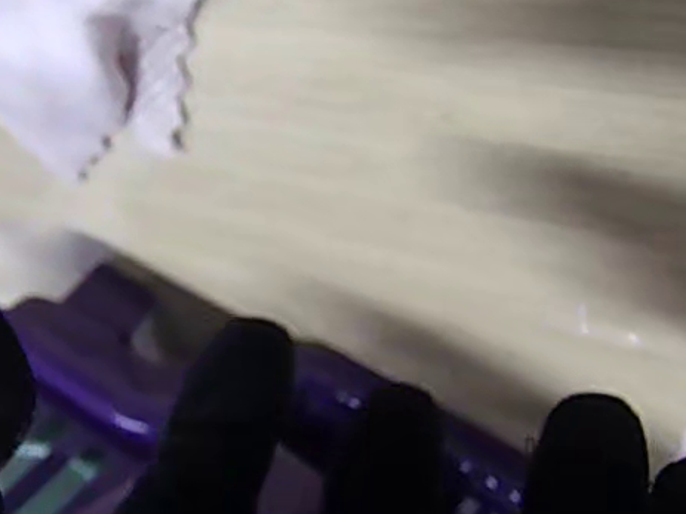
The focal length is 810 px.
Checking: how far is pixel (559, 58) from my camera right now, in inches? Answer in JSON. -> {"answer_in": 6.6}
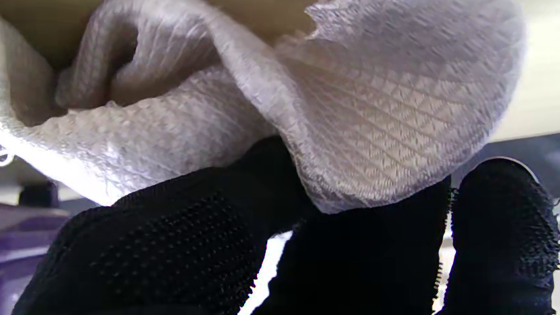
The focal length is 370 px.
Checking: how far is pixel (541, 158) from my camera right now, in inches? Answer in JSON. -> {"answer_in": 22.8}
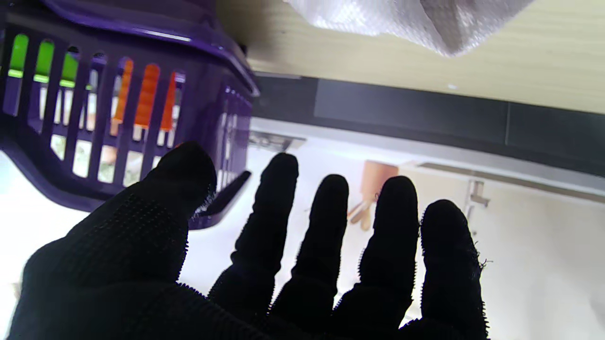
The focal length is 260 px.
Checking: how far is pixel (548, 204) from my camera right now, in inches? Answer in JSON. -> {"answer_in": 18.3}
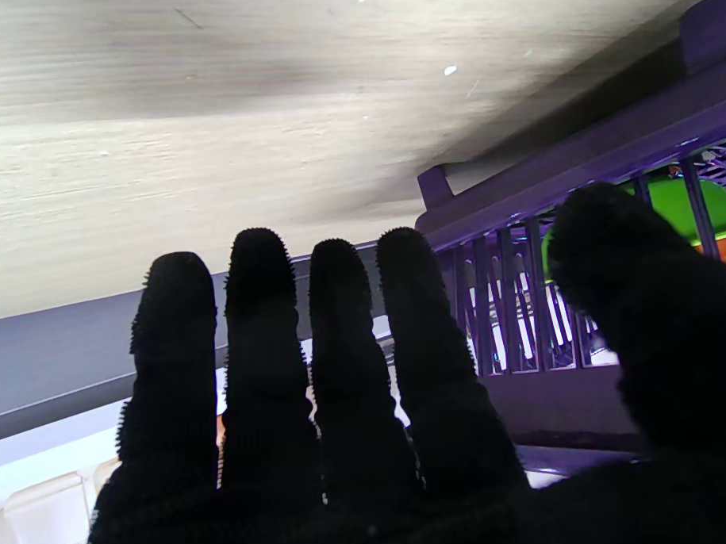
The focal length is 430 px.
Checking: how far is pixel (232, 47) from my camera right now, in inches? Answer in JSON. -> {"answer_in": 5.5}
